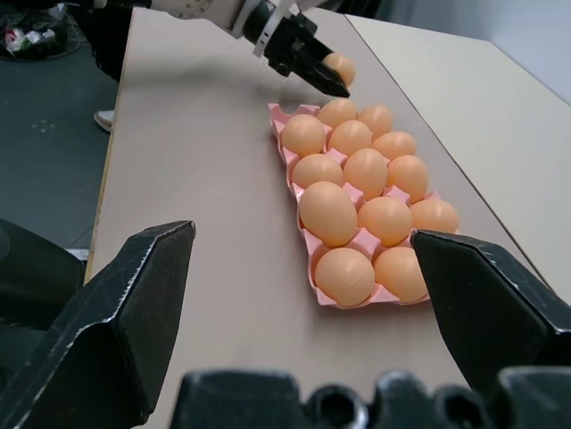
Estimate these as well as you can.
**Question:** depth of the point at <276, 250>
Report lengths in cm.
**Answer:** About 27.7 centimetres from the camera.

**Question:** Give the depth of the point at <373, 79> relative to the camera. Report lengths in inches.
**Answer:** Approximately 20.6 inches.

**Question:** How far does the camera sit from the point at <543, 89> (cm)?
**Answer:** 66.6 centimetres, roughly.

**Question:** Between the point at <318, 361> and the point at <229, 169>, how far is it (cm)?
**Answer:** 18.5 centimetres

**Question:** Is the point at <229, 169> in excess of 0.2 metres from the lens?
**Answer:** Yes

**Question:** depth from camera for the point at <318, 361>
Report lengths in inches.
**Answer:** About 8.8 inches.

